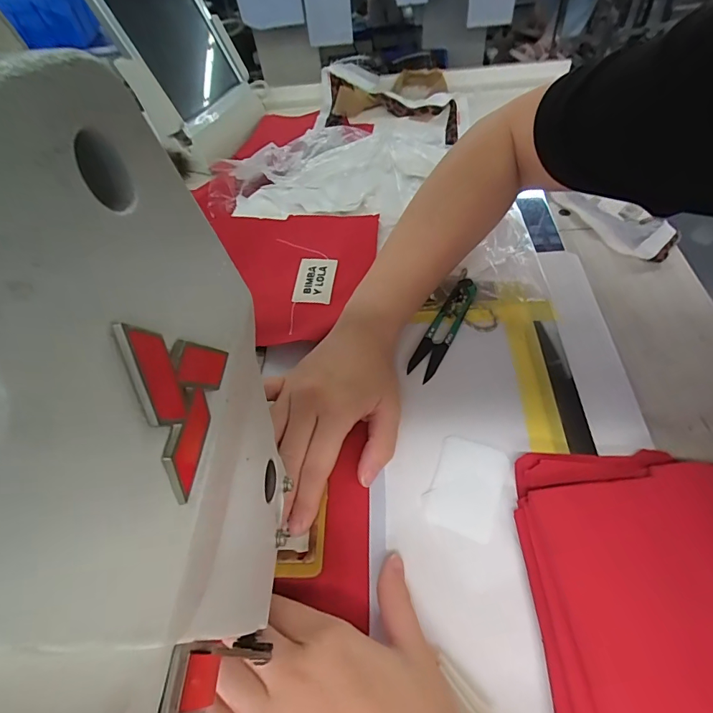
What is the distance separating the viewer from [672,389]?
32.5 cm

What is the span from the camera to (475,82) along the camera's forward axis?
26.17 inches

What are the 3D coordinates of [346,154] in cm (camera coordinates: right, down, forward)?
(-0.9, -19.7, 41.4)

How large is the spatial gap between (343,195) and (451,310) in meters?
0.178

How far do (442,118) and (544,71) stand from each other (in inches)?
7.75

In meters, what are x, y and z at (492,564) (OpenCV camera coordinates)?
(0.080, 0.122, 0.249)

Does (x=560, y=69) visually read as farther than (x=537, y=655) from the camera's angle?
Yes

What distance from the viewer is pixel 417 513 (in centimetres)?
26.8

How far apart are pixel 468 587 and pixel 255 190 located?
419mm

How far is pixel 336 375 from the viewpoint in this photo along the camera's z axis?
0.921ft

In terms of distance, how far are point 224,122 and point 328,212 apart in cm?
27.1

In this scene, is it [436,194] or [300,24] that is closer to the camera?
[436,194]

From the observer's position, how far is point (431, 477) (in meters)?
0.280

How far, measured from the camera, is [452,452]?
28.9 centimetres

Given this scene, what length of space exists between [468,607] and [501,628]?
19 mm

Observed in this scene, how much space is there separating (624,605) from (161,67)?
74.3 centimetres

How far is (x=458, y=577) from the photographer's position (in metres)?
0.246

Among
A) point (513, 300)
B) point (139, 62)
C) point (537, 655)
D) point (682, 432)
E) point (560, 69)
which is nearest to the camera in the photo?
point (537, 655)

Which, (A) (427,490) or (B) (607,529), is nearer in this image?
(B) (607,529)

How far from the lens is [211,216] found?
1.391 ft

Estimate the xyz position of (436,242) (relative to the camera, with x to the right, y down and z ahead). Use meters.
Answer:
(0.061, -0.086, 0.323)

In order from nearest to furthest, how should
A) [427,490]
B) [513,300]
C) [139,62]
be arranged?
1. [427,490]
2. [513,300]
3. [139,62]

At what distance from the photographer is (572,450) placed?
284 millimetres
